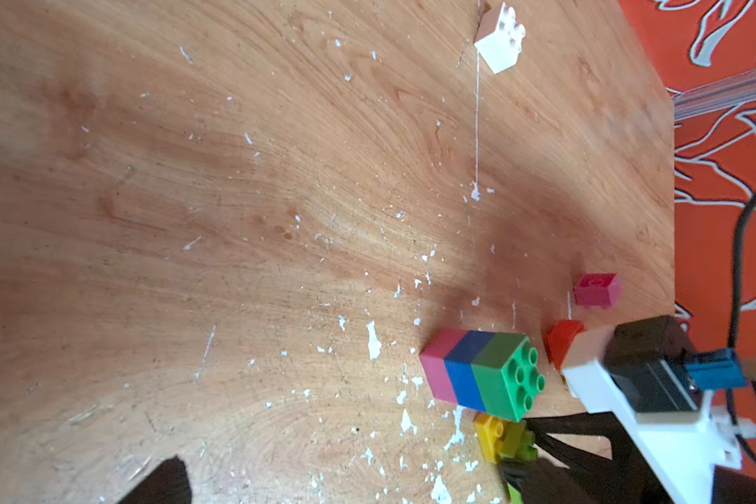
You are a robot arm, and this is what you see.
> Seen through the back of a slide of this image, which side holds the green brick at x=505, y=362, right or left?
left
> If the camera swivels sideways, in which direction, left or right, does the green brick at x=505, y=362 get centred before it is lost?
right
